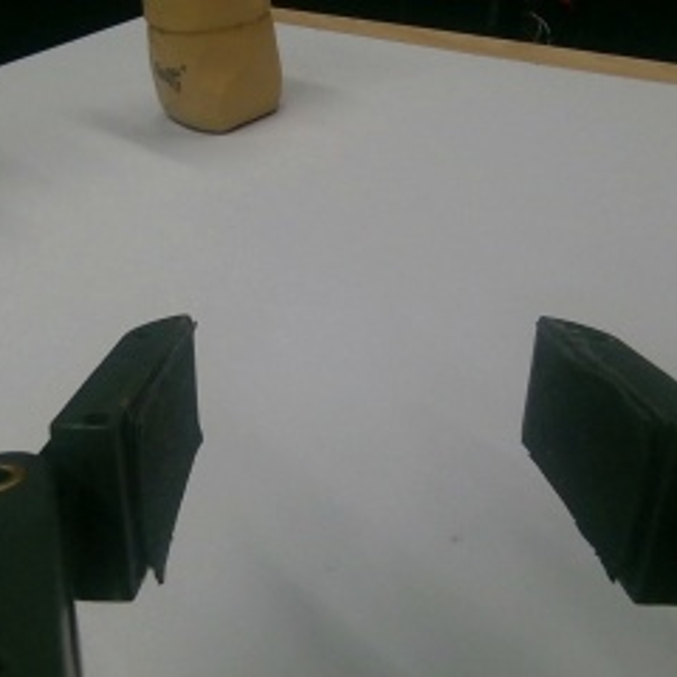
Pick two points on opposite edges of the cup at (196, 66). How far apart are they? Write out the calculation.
Real span ≈ 7.7 cm
Edges: (150, 66), (280, 66)
Apparent span = 280 - 150 = 130 px
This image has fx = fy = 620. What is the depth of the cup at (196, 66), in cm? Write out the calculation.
Depth = focal length * real span / apparent span = 620 * 7.7 / 130 = 36.7 cm
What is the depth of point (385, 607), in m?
0.147
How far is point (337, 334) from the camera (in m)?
0.223
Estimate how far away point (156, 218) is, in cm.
30.0
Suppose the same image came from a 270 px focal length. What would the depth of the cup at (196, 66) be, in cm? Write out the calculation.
Depth = focal length * real span / apparent span = 270 * 7.7 / 130 = 16.0 cm
